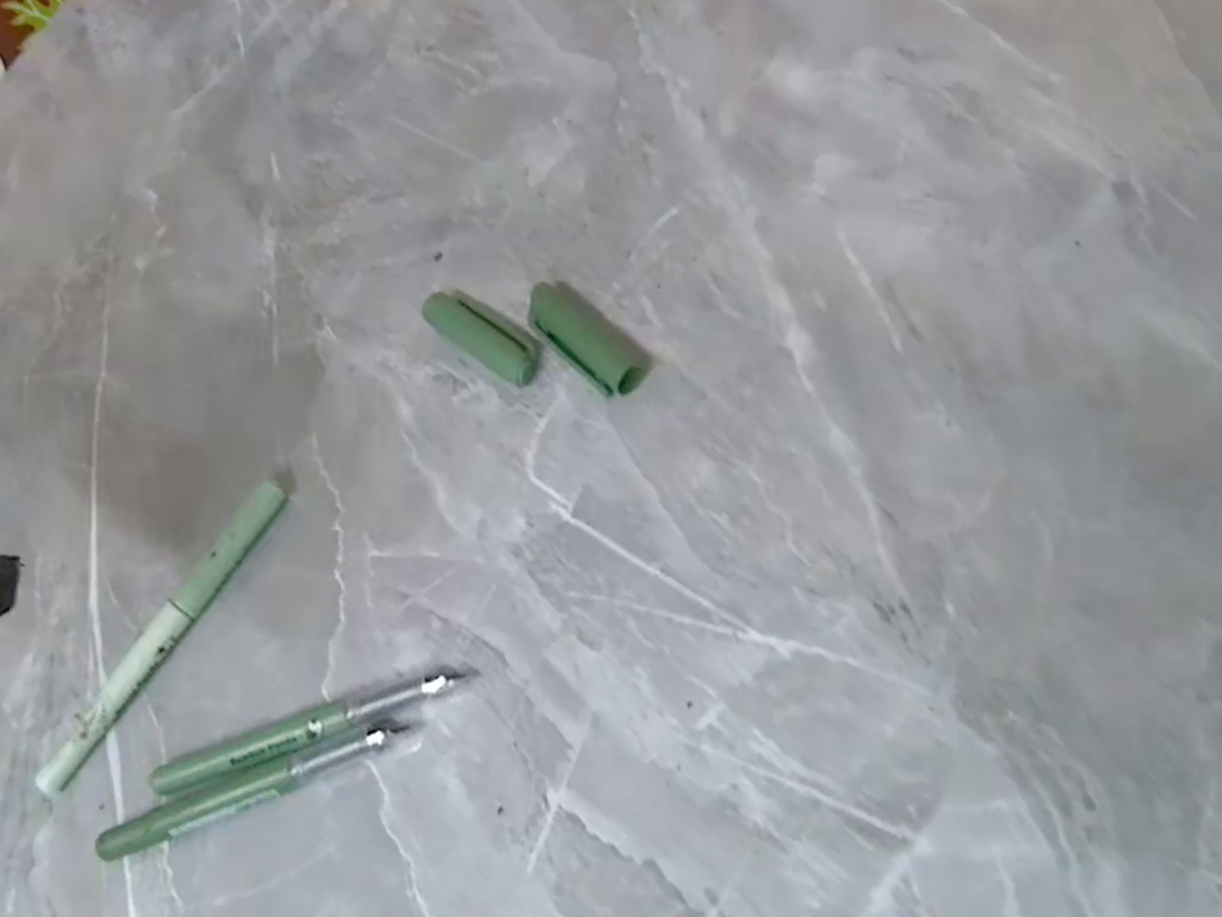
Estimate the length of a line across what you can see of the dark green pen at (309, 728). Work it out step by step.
Actual span ≈ 11.8 cm
Edge pixels: (153, 785), (462, 673)
Apparent span = √((462 − 153)² + (785 − 673)²) = 329 px
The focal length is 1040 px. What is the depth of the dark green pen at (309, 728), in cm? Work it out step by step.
Depth = focal length × actual span ÷ apparent span = 1040 × 11.8 ÷ 329 = 37.3 cm
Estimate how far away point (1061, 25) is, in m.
0.381
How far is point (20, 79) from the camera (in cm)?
63.5
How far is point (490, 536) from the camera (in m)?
0.374
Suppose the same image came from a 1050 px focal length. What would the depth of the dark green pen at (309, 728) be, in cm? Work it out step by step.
Depth = focal length × actual span ÷ apparent span = 1050 × 11.8 ÷ 329 = 37.7 cm
